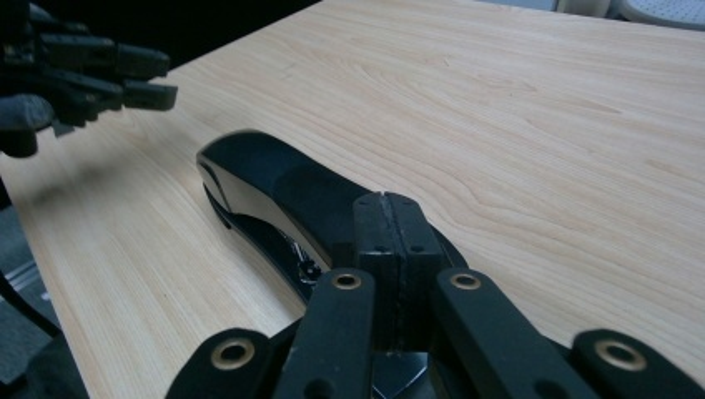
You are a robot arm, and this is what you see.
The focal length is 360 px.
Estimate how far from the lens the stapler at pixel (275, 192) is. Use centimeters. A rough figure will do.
Roughly 18 cm from the viewpoint.

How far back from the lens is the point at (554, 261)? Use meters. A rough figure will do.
Depth: 0.22 m.

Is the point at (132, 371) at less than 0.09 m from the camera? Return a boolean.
False

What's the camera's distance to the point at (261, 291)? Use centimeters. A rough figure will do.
About 23 cm from the camera.

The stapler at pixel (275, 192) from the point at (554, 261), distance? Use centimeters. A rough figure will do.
They're about 17 cm apart.

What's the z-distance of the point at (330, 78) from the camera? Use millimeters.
Somewhere near 417 mm.

